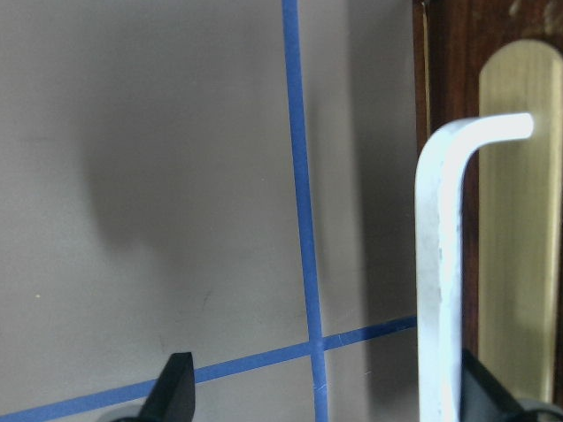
Does the spot at pixel (42, 84) fall at a range of less than 20 inches from the camera?
[A] No
[B] Yes
[B]
Does the spot at pixel (426, 159) fall at a range of less than 10 inches from the camera?
[A] Yes
[B] No
[A]
Does the spot at pixel (326, 36) fall at a range of less than 23 inches from the camera?
[A] No
[B] Yes
[B]
Does the spot at pixel (65, 226) fall at a range of less than 20 inches from the camera?
[A] Yes
[B] No
[A]
Does the spot at pixel (297, 159) fall at a range of less than 20 inches from the camera?
[A] Yes
[B] No
[A]
Does the spot at pixel (529, 74) fall at a range of less than 8 inches from the camera?
[A] Yes
[B] No
[A]
What depth does the camera see the spot at pixel (399, 35) at?
[A] 21.3 inches
[B] 10.8 inches
[B]
